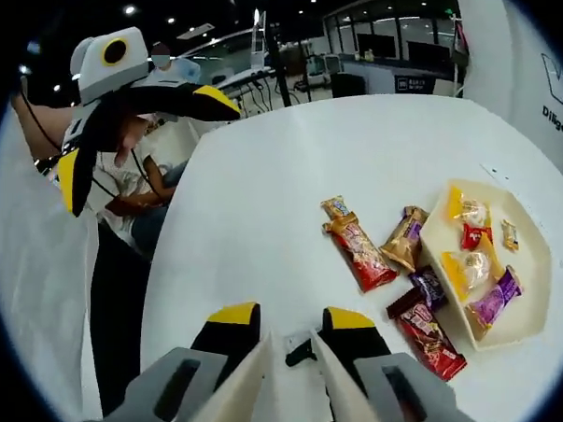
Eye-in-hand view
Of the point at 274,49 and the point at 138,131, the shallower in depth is the point at 138,131.
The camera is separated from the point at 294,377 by 113 millimeters.
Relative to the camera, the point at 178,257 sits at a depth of 231 millimeters.
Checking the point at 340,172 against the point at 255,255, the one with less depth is the point at 255,255.
